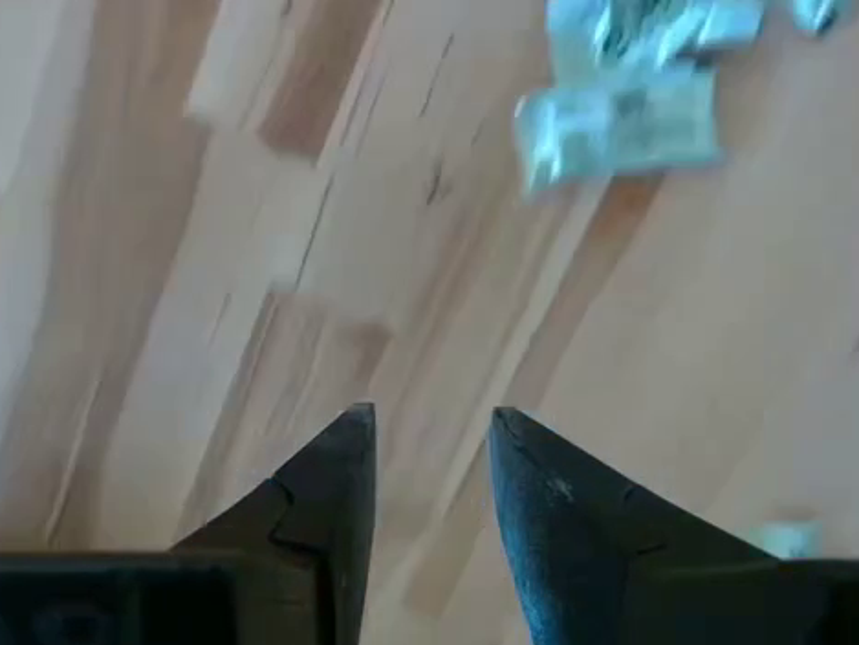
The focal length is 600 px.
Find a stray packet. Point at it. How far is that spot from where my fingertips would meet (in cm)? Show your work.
Where the fingertips would meet: at (442, 438), depth ~ 11.0 cm
Stray packet: at (621, 125), depth ~ 18.2 cm
Ahead = object depth - fingertip depth = 18.2 - 11.0 = 7.2 cm
Right of the fingertips ~ 6.2 cm
Down from the fingertips ~ -8.4 cm
Straight-line distance = sqrt(ahead**2 + right**2 + down**2) = sqrt(7.2**2 + 6.2**2 + (-8.4)**2) = 12.7 cm
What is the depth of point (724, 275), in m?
0.197
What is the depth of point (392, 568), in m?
0.221
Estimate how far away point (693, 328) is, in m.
0.201
